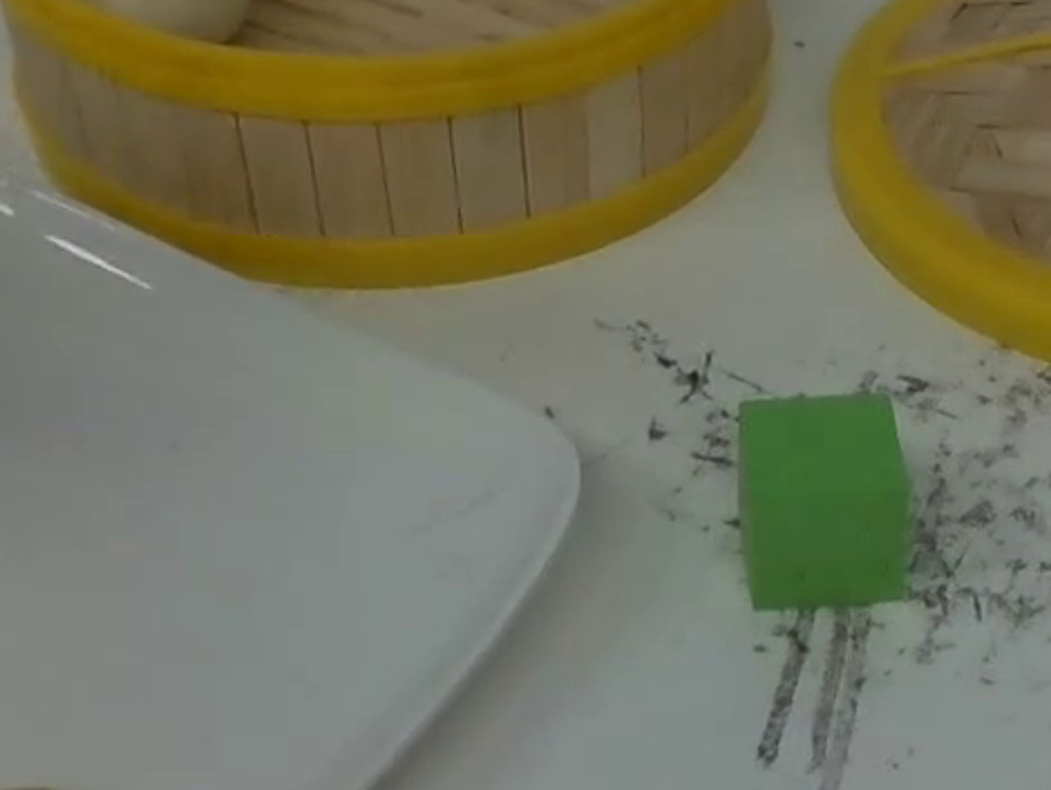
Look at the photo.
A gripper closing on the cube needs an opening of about 37mm.
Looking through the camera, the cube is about 444mm away.
